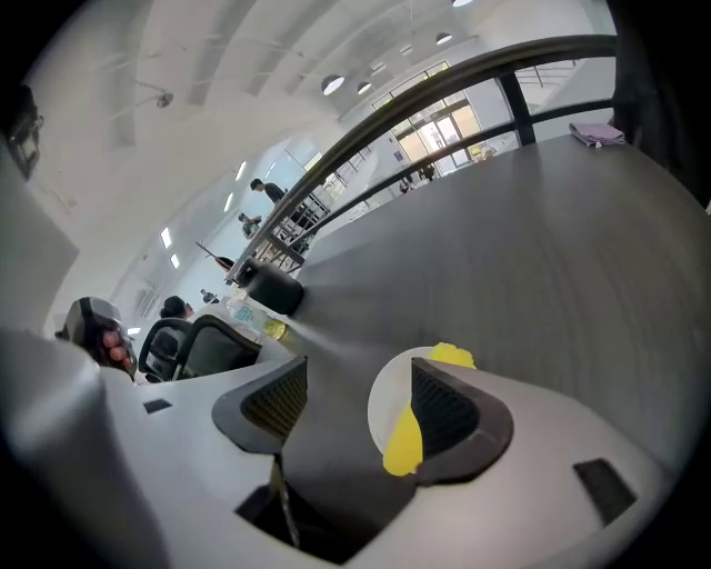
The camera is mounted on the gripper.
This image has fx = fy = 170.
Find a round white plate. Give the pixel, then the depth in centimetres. (382, 406), 19.6 centimeters
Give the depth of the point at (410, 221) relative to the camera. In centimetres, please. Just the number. 40.6
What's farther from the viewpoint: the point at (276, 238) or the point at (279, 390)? point at (276, 238)
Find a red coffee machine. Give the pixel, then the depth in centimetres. Not visible.
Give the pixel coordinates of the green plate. No green plate in this image.
